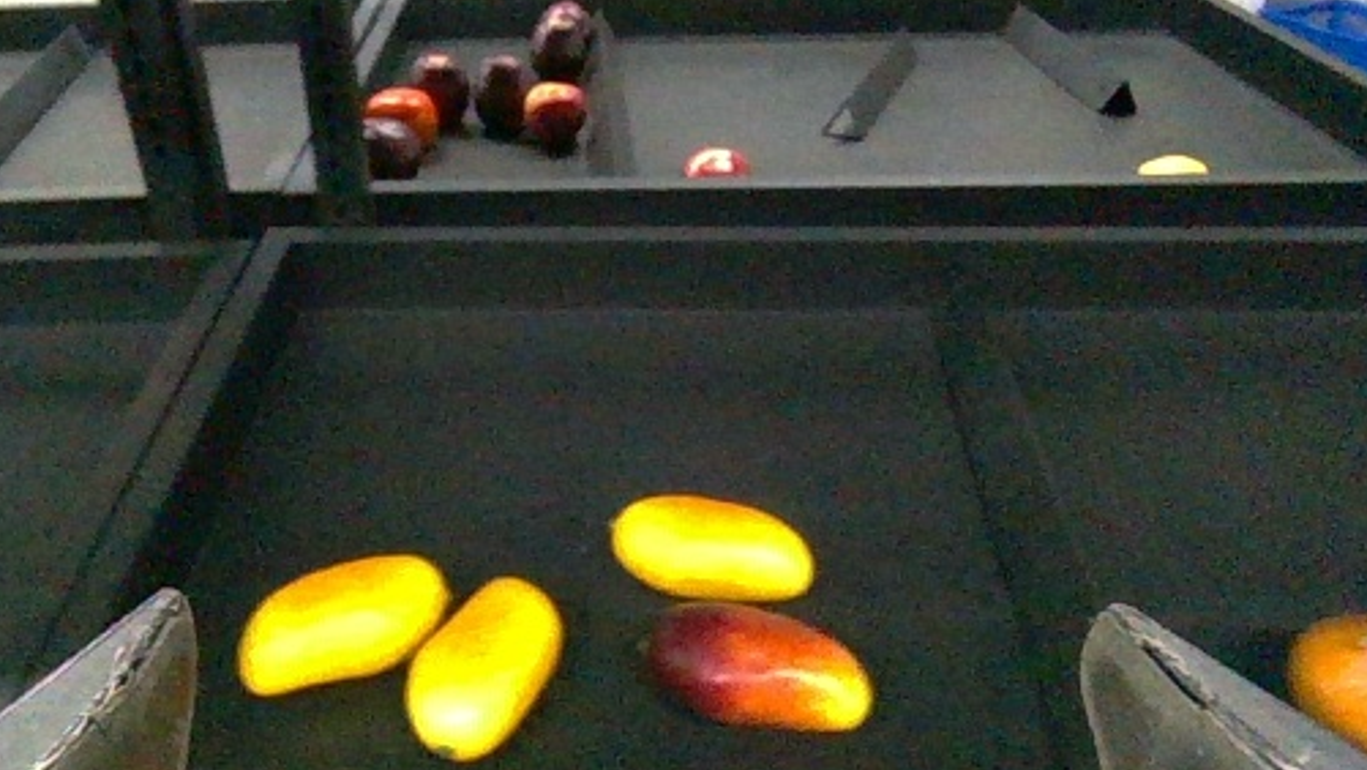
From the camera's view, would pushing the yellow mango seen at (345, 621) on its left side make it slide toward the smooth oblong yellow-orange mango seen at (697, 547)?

yes

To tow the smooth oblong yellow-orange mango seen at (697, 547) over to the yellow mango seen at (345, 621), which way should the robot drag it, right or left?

left

